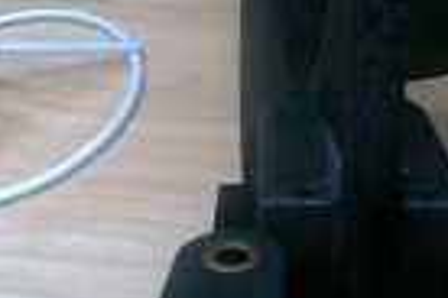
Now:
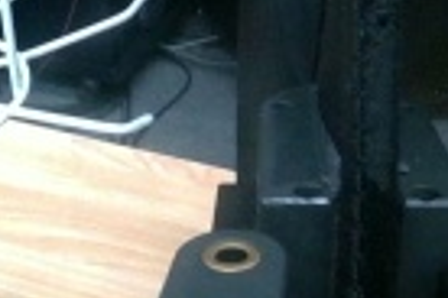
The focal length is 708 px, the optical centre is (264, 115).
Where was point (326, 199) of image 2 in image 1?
on the gripper
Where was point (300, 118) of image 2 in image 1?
on the gripper
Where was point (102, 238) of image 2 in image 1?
out of view
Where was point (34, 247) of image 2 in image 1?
out of view
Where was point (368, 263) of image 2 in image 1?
on the gripper
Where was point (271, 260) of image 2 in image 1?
on the gripper
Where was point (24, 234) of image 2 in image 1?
out of view
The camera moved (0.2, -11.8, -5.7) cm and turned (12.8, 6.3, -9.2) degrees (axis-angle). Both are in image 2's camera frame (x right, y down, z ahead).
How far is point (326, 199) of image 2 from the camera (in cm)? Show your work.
Match in image 1: it moves with the camera, so can't triangulate
Estimated depth ≈ 7.9 cm
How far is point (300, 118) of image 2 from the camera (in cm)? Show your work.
Match in image 1: it moves with the camera, so can't triangulate
Estimated depth ≈ 9.5 cm
